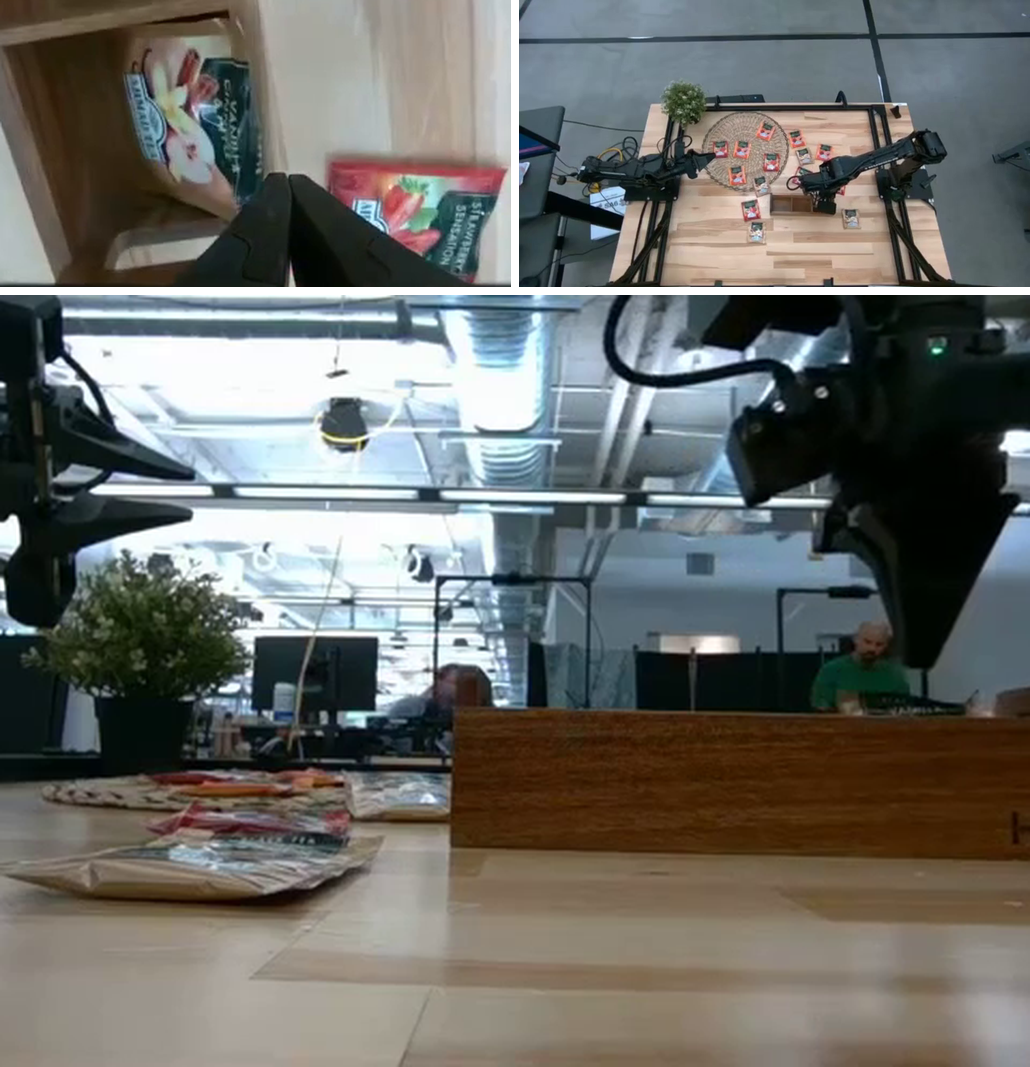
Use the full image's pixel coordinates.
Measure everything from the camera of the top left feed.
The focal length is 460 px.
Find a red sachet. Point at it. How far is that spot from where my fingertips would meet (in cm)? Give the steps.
Where the fingertips would meet: at (289, 189), depth ≈ 10.9 cm
Red sachet: at (420, 211), depth ≈ 19.5 cm
Forward = object depth - fingertip depth = 19.5 - 10.9 = 8.6 cm
Right of the fingertips ≈ 6.4 cm
Down from the fingertips ≈ 2.4 cm
Straight-line distance = √(forward² + right² + down²) = √(8.6² + 6.4² + 2.4²) = 11.0 cm
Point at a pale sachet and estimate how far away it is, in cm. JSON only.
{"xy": [193, 122], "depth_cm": 14.5}
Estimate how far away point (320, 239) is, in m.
0.075
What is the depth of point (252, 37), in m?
0.173
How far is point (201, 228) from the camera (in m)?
0.156
